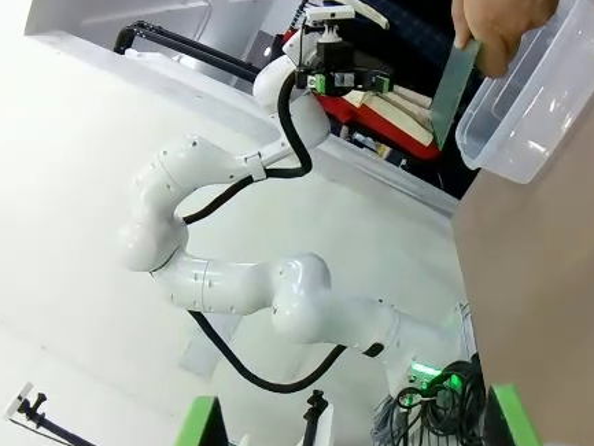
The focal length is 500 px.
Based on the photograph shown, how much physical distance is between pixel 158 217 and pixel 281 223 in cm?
119.0

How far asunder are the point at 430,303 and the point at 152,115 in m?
1.45

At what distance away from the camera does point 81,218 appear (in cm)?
230.3

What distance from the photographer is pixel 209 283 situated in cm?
94.2

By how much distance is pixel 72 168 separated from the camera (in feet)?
7.16

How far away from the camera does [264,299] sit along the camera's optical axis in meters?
0.96

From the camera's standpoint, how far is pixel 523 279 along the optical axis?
609mm

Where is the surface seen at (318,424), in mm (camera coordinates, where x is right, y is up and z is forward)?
(55, -570, 1321)

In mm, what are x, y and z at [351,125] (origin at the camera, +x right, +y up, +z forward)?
(245, 447, 2226)

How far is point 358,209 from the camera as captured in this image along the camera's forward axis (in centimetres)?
201.8

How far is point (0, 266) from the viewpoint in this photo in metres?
2.59

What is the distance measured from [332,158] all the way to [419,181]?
471 millimetres

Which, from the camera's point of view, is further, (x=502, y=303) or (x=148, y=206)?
(x=148, y=206)

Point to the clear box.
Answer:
(538, 84)

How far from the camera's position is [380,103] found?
1960mm

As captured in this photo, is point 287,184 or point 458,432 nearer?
point 458,432

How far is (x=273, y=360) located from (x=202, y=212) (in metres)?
1.55

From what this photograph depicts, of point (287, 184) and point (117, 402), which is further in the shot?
point (117, 402)
